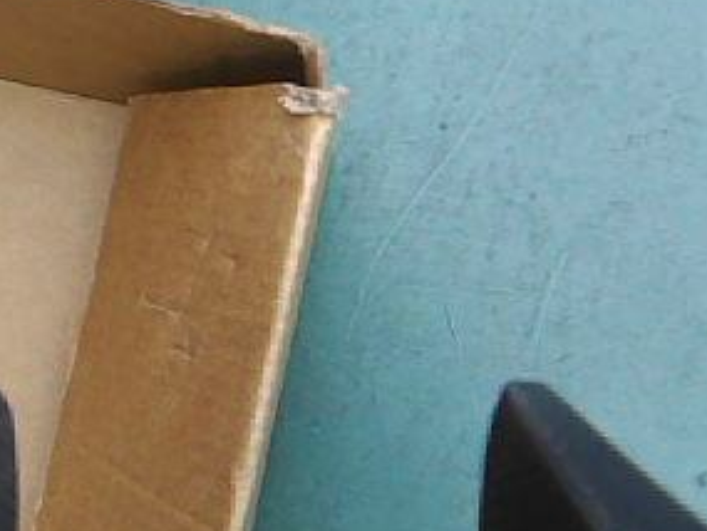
**In the actual world, pixel (661, 83) is how far from pixel (576, 18)?**
Around 1 in

**what depth is pixel (576, 18) at**
Around 14 in

**How far into the scene is pixel (661, 83), counting from the camera?**
Around 14 in

**Which would the camera see as farther away: pixel (556, 120) or pixel (524, 430)?**
Pixel (556, 120)

**Give me the depth of pixel (668, 115).**
Around 14 in

**What's the z-distance of pixel (494, 529) from the camera?**
Around 5 in

